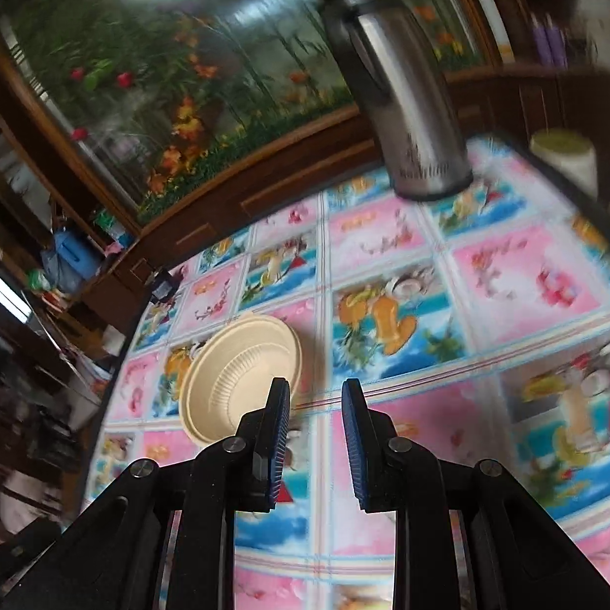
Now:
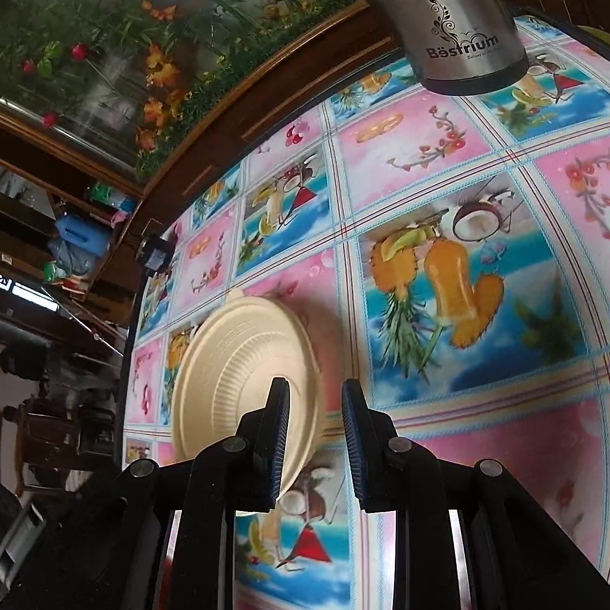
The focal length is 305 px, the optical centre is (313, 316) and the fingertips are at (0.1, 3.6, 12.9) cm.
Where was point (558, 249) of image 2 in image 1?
[455, 301]
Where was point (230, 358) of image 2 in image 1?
[231, 361]
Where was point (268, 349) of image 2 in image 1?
[261, 356]
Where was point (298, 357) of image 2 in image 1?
[291, 361]
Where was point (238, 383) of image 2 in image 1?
[232, 381]
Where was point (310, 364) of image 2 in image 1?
[298, 366]
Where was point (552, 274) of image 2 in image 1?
[448, 316]
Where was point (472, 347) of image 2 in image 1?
[394, 355]
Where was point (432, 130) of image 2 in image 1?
[392, 227]
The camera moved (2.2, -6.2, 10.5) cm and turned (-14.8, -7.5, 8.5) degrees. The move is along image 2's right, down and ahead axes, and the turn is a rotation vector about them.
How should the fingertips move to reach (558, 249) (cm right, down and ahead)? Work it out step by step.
Same point in image 1: (455, 301)
Lens distortion: too large to triangulate
Depth: about 12.3 cm
Right of the camera: about 13.4 cm
Down from the camera: about -3.6 cm
Offset = (right, down, depth) - fingertips = (13.4, -3.6, 12.3) - (0.1, 3.6, 12.9) = (13.3, -7.2, -0.6) cm
Between the fingers? no
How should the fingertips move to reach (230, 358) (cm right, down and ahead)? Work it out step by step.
Same point in image 1: (231, 361)
Lens distortion: small
With the camera's turn undone = (231, 361) rotated by (14.8, 7.5, -8.5) degrees = (275, 290)
Disparity in y = 290 - 358 = -68 px
Pixels from centre = 290 - 316 = -26 px
Depth = (focal length * move down - pixels from centre * move ahead) / disparity = (305 * (-6.2) - (-26) * 10.5) / (-68) = (-1891 - (-273)) / (-68) = -1618 / (-68) = 23.8 cm
Right of the camera: about -6.7 cm
Down from the camera: about 3.4 cm
Offset = (right, down, depth) - fingertips = (-6.7, 3.4, 23.8) - (0.1, 3.6, 12.9) = (-6.8, -0.2, 10.9) cm
Between the fingers? no
